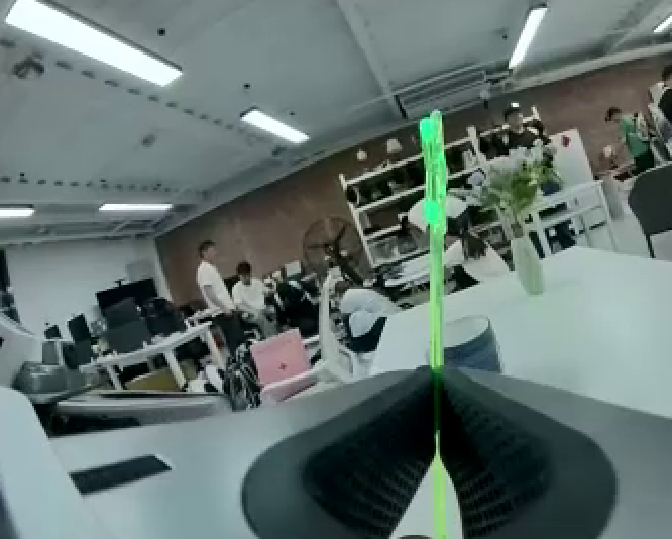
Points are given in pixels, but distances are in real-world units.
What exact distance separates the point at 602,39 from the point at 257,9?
5.963 m

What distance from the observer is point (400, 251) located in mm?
5117

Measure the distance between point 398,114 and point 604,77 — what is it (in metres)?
4.005

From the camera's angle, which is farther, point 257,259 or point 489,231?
point 257,259

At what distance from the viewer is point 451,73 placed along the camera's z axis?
12.946 ft

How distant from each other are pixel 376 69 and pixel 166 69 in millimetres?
2481

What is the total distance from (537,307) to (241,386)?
3074 mm

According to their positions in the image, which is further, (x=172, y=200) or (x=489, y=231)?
(x=172, y=200)

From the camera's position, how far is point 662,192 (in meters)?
1.248

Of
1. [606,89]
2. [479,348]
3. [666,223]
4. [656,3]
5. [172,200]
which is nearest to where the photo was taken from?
[479,348]

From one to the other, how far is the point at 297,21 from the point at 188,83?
1.423 m

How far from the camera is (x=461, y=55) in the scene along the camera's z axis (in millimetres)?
3735

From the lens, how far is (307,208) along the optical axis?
5.612 metres

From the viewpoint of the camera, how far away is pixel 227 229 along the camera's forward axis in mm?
6229

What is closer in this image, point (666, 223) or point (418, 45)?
point (666, 223)

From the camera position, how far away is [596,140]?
145.57 inches

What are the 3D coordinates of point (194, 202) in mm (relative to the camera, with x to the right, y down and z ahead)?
(-2922, -1258, 6275)

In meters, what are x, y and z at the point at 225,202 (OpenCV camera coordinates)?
(-2.247, -1.258, 6.189)

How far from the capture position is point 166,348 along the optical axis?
127.90 inches

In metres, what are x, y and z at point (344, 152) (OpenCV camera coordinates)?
(0.076, -2.067, 5.289)

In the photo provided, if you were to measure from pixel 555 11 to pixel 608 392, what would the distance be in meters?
5.118

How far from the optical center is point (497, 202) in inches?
25.14

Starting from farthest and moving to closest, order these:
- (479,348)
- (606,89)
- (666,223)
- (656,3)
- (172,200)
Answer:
(172,200) > (606,89) > (656,3) > (666,223) > (479,348)
